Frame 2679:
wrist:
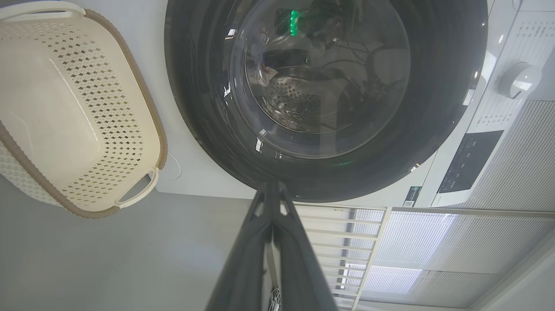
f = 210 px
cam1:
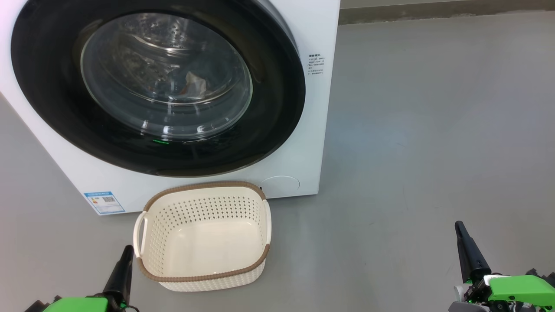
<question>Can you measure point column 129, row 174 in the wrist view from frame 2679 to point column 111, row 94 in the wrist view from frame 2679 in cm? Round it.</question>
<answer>around 15 centimetres</answer>
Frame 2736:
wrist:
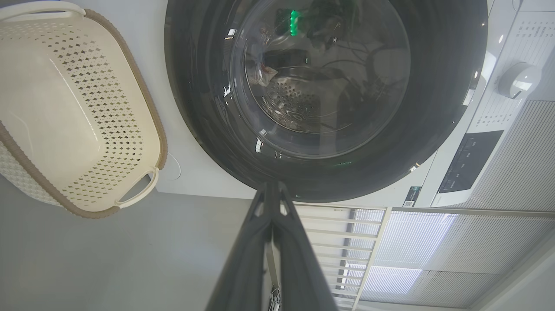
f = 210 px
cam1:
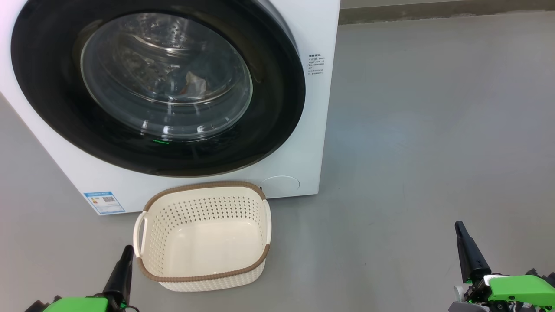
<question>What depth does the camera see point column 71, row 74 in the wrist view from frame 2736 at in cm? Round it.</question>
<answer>around 34 centimetres</answer>
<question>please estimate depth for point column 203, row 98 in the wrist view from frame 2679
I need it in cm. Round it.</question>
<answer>around 34 centimetres</answer>
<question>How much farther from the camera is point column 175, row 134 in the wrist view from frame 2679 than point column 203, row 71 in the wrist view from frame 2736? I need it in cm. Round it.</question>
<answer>10 centimetres</answer>
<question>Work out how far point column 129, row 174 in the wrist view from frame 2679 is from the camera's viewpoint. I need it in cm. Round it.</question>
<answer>around 39 centimetres</answer>
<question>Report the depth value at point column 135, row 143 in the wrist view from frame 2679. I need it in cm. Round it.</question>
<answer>around 41 centimetres</answer>
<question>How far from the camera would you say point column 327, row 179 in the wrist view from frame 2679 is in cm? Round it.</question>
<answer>around 41 centimetres</answer>
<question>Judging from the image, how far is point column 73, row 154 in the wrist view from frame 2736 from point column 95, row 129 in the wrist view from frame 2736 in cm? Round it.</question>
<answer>around 6 centimetres</answer>
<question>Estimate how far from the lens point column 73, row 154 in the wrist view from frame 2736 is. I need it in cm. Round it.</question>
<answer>around 39 centimetres</answer>
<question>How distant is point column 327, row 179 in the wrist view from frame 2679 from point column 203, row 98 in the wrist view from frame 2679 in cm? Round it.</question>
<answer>around 27 centimetres</answer>
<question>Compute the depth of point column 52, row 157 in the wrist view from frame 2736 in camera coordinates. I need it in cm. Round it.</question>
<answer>around 36 centimetres</answer>
